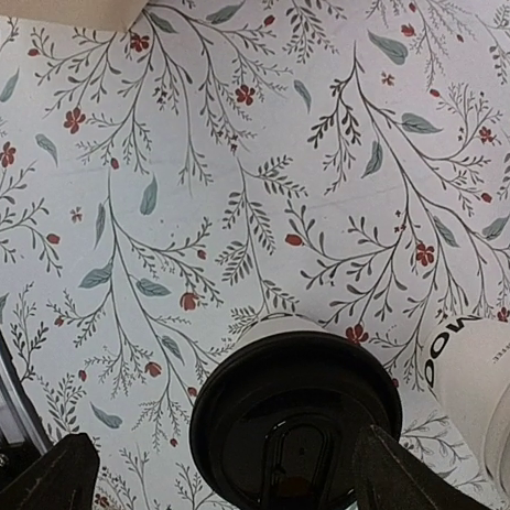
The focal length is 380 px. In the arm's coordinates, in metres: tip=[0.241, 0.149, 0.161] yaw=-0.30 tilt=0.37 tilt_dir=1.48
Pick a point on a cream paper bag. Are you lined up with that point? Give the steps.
Cream paper bag: pixel (111, 15)
Spot straight below the gripper: (230, 396)
Error right in the picture ≈ -0.078 m
Error up in the picture ≈ 0.211 m
Picture right, in the arm's axes = (cos(yaw), sin(yaw)) = (cos(-0.30), sin(-0.30)) = (0.955, -0.296)
Picture up, in the arm's axes = (-sin(yaw), cos(yaw)) = (0.296, 0.955)
Move = error right · picture right + error up · picture up = -0.078 · (0.955, -0.296) + 0.211 · (0.296, 0.955) = (-0.012, 0.225) m
Goal = tip + move = (0.241, 0.149) + (-0.012, 0.225) = (0.229, 0.374) m
Length of the move = √((-0.012)² + 0.225²) = 0.225 m
Lined up (within 0.02 m)? 0.225 ≥ 0.02, so no
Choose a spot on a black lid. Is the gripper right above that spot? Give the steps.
Black lid: pixel (280, 412)
Spot straight below the gripper: (230, 396)
Error right in the picture ≈ 0.018 m
Error up in the picture ≈ -0.005 m
Picture right, in the arm's axes = (cos(yaw), sin(yaw)) = (cos(-0.30), sin(-0.30)) = (0.955, -0.296)
Picture up, in the arm's axes = (-sin(yaw), cos(yaw)) = (0.296, 0.955)
Move = error right · picture right + error up · picture up = 0.018 · (0.955, -0.296) + (-0.005) · (0.296, 0.955) = (0.016, -0.010) m
Goal = tip + move = (0.241, 0.149) + (0.016, -0.010) = (0.257, 0.139) m
Length of the move = √(0.016² + (-0.010)²) = 0.019 m
Lined up (within 0.02 m)? 0.019 < 0.02, so yes
